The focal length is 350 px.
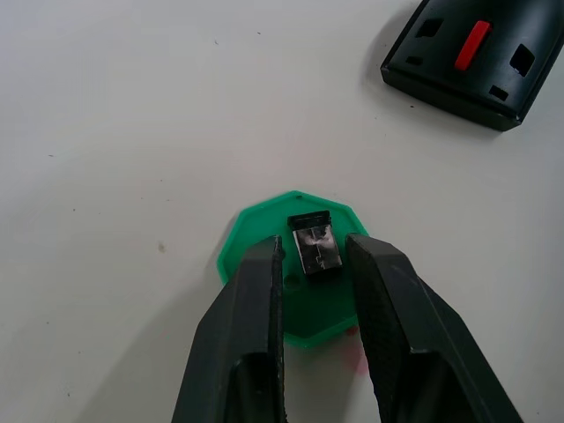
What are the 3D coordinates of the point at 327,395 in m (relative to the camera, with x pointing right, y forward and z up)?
(0.011, 0.088, -0.047)

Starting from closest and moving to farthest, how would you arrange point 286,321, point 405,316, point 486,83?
point 405,316, point 286,321, point 486,83

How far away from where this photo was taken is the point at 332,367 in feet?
0.297

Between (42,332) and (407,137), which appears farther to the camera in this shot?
(407,137)

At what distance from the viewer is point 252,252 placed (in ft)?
0.287

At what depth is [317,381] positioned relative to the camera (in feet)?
0.292

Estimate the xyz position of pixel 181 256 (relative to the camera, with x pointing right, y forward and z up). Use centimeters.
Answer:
(-3.3, 11.0, -1.4)

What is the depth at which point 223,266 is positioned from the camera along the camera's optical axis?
103mm

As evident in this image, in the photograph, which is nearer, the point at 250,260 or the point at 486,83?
the point at 250,260

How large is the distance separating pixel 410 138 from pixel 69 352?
137 millimetres

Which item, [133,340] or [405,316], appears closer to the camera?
[405,316]

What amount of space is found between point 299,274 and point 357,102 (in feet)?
0.275

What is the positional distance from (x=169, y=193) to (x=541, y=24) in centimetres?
15.4

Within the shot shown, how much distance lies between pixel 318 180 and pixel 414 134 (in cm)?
4.6

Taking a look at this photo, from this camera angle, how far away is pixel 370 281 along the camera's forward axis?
77 millimetres

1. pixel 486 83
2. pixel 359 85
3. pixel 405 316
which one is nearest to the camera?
pixel 405 316

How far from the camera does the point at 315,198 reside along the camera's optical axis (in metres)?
0.115

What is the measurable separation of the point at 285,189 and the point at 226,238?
0.089 feet

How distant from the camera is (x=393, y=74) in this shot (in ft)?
0.460

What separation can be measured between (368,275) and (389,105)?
0.093 meters

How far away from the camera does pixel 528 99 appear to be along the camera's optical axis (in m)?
0.127

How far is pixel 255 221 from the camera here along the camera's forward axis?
0.367ft

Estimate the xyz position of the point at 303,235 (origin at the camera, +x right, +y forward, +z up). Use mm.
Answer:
(6, 105, -7)
